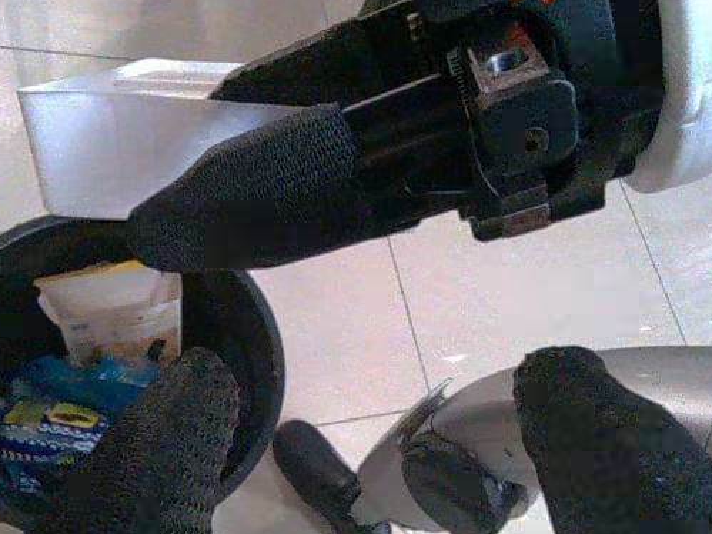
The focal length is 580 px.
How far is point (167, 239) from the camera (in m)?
0.123
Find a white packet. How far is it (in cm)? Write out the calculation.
Position in the image: (114, 316)
Opposite edges: (51, 318), (180, 304)
Size in the image = sqrt((180 - 51)^2 + (318 - 304)^2) = 130 px
Physical size: about 10.8 cm
Distance from the camera = focal length * physical size / size in the image = 580 * 10.8 / 130 = 48.2 cm
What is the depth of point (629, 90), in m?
0.095
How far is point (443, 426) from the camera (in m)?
0.386
